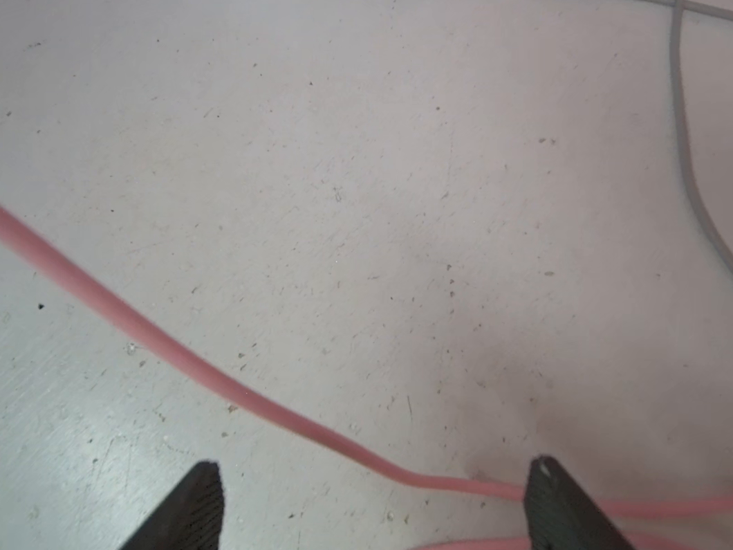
[request] The spot at pixel (137, 248) — depth?
[reply] 9.1 inches
[request] Compared to the spot at pixel (526, 461), how much farther from the lens is the spot at pixel (41, 408)?
[reply] 1.1 inches
[request] How much distance separates the camera from the spot at pixel (57, 461)?
[reply] 8.2 inches
[request] what depth is the spot at pixel (196, 44) at
[reply] 10.3 inches
